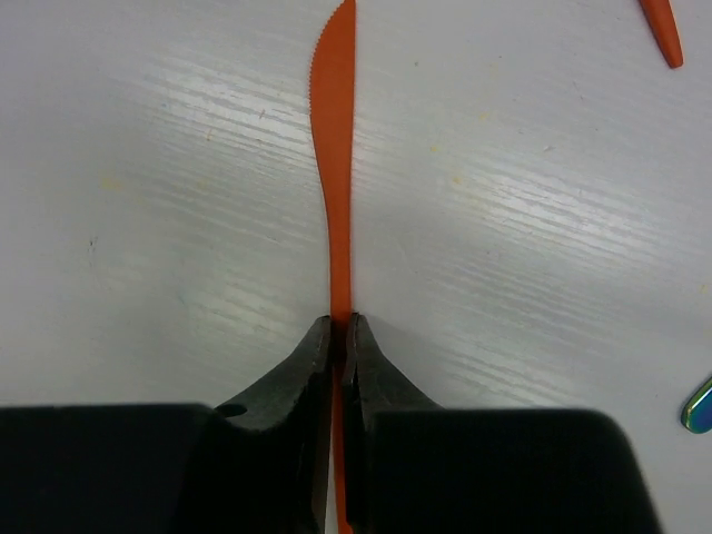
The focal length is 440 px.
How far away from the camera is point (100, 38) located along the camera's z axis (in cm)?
13.9

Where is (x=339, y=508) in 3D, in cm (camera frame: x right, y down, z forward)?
(-0.3, 3.6, 6.6)

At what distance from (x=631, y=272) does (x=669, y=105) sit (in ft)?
0.171

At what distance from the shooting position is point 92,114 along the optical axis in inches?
5.65

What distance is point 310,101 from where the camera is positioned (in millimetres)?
138

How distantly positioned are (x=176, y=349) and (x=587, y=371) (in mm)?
143

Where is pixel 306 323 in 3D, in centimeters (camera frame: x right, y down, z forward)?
(-1.8, 1.8, 15.1)

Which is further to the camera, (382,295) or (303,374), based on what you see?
(382,295)

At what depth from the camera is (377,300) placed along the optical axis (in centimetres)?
14.9

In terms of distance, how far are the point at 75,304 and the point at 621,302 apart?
0.188 meters

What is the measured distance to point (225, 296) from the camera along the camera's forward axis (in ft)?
0.498

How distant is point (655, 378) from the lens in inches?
5.79

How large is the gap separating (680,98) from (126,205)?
0.180m

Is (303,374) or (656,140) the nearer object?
(303,374)

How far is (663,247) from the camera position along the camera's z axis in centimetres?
14.0

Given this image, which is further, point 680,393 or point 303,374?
point 680,393

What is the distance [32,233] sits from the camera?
152 millimetres

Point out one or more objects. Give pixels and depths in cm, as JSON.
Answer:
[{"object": "orange knife", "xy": [332, 167], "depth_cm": 14.0}]
